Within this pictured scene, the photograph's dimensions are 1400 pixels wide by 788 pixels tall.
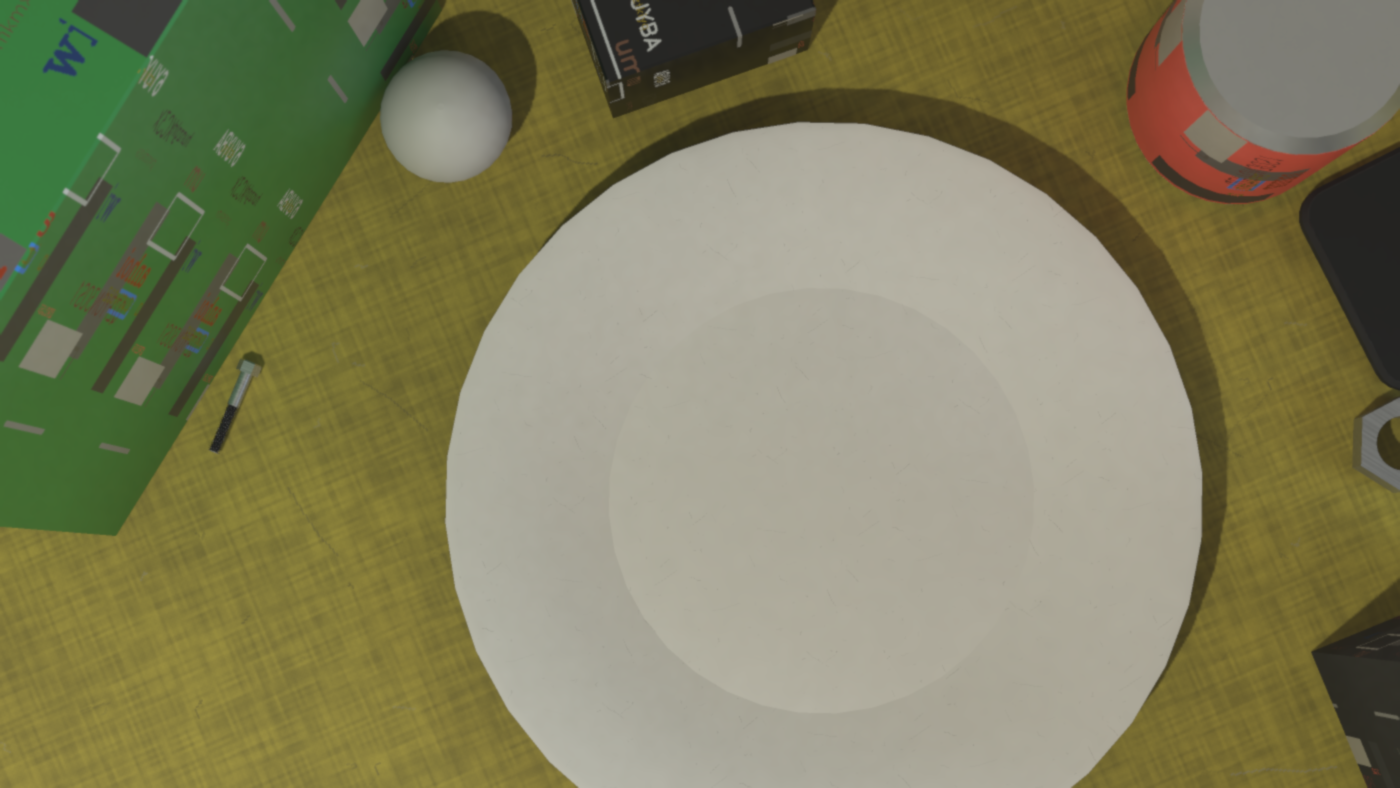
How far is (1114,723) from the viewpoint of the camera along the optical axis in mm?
946

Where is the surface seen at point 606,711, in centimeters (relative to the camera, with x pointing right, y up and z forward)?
(-2.8, -9.6, 95.5)

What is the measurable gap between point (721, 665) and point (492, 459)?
0.309 feet

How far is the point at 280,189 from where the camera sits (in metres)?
0.90

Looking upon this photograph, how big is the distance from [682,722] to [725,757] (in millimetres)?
17

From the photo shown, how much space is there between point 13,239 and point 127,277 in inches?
4.02

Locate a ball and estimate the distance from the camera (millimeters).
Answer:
(446, 116), 940 millimeters

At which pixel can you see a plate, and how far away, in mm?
[823, 477], 969 mm

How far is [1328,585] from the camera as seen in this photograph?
0.97 metres

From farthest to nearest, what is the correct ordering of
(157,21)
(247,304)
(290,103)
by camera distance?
(247,304), (290,103), (157,21)

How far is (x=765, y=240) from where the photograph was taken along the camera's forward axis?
3.176 feet

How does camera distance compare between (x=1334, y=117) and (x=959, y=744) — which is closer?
(x=1334, y=117)

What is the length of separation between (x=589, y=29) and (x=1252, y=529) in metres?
0.26

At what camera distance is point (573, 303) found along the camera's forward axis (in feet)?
3.15

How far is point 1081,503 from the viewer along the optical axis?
0.96 metres

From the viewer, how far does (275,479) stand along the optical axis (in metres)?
0.97

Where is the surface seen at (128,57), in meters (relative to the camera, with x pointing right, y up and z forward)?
(-0.124, 0.073, 0.685)

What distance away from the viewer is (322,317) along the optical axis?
0.98 metres

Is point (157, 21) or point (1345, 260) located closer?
point (157, 21)
